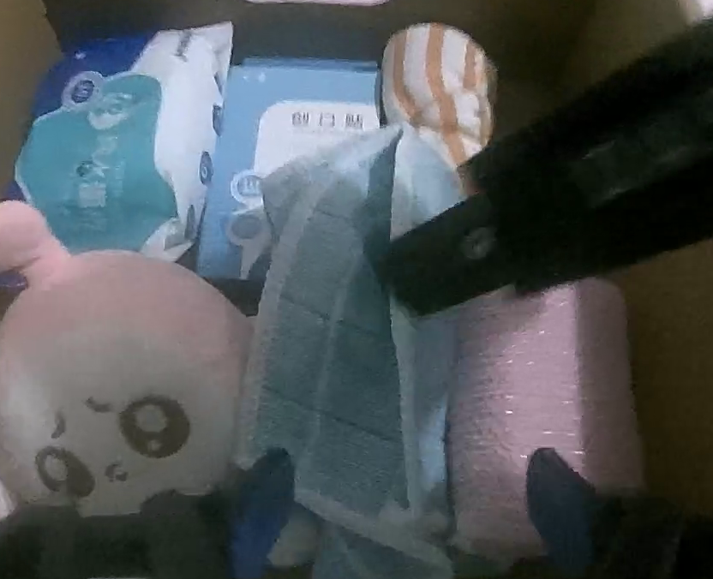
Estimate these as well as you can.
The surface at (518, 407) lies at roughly 0.18 m from the camera.
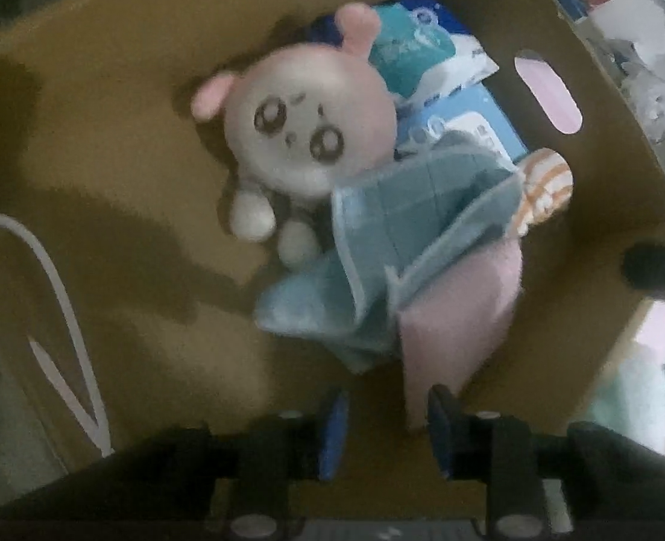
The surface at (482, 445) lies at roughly 0.09 m from the camera.
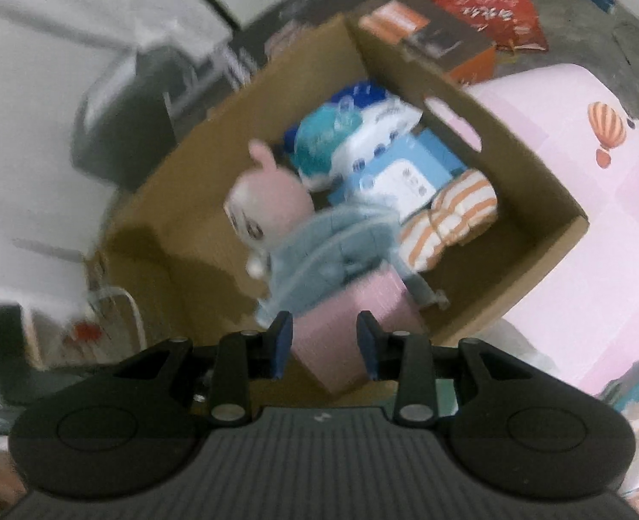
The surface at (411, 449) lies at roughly 0.05 m from the camera.
